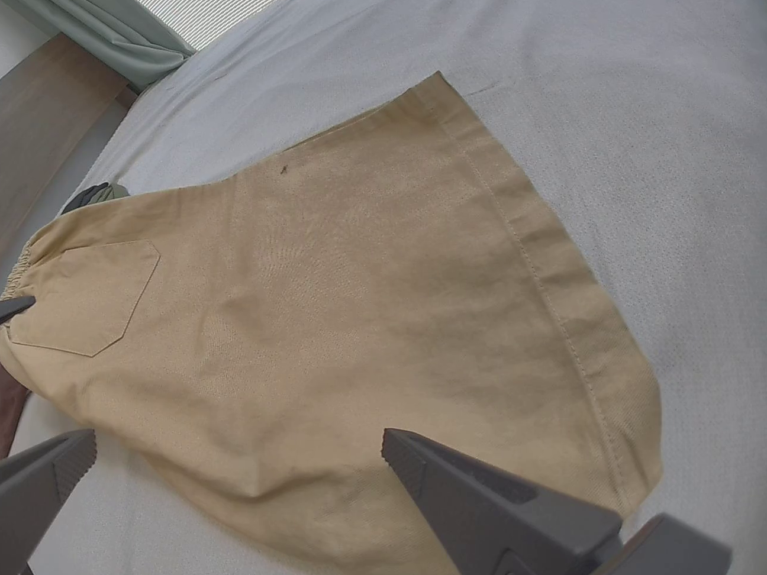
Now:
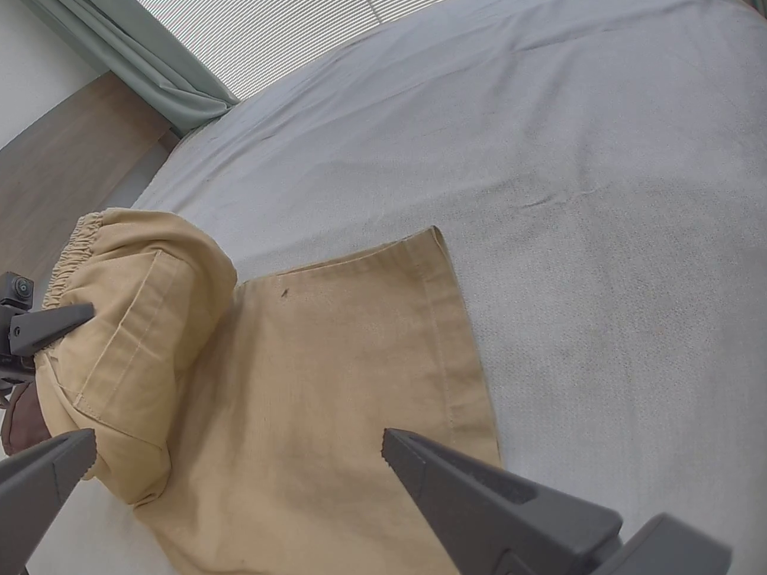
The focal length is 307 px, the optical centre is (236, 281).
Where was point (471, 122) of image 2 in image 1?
[416, 32]
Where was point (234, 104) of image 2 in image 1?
[190, 54]
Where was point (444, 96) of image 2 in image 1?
[392, 14]
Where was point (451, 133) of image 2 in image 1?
[396, 44]
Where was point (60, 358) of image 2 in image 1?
moved
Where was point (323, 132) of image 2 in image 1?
[273, 63]
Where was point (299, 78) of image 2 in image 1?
[254, 22]
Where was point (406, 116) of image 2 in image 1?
[353, 36]
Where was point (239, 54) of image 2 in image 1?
[194, 3]
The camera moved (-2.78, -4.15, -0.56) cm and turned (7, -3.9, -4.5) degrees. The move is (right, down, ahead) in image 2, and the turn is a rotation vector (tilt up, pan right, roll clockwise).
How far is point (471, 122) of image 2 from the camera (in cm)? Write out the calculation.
Same point in image 1: (416, 32)
Lens distortion: too large to triangulate
Depth ≈ 24.9 cm
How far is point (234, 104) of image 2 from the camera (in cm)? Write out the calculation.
Same point in image 1: (190, 54)
Lens distortion: too large to triangulate
Depth ≈ 118.5 cm
